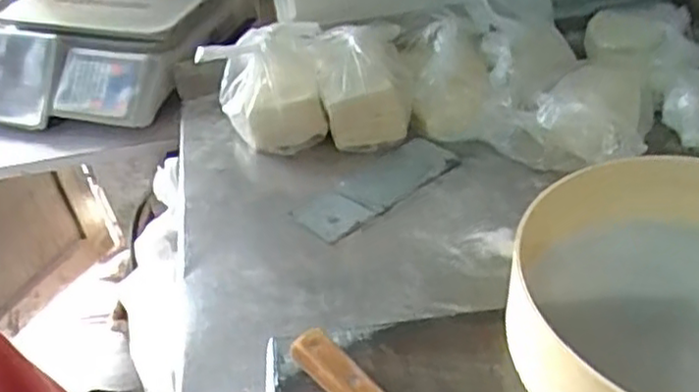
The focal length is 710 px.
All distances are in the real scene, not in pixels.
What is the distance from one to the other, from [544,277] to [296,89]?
1.329ft

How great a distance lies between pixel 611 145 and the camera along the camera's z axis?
707 mm

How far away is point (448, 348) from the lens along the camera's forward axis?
1.863ft

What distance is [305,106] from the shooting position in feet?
2.69

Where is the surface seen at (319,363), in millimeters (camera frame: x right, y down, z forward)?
(-23, 128, 545)

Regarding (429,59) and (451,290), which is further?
(429,59)

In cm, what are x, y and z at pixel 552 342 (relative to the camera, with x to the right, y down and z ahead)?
(15.2, 11.0, 53.2)

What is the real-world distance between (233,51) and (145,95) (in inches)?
6.68

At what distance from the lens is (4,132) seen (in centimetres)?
97.9

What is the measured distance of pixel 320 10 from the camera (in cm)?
101.9

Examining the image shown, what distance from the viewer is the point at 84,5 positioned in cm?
110.3

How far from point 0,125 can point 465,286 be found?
0.70 meters

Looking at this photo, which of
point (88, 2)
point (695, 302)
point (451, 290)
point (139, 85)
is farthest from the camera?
point (88, 2)

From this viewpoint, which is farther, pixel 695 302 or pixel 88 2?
pixel 88 2

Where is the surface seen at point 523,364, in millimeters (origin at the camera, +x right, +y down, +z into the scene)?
(133, 128, 542)

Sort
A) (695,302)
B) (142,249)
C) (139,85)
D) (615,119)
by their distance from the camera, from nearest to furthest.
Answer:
(695,302)
(615,119)
(142,249)
(139,85)

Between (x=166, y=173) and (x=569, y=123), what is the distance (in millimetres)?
471

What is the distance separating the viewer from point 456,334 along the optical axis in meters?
0.58

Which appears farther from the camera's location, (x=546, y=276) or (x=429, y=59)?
(x=429, y=59)

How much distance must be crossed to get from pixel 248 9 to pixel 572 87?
0.54 meters

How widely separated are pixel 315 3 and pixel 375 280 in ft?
1.64

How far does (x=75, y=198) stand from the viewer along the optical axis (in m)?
1.55

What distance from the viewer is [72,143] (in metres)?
0.96
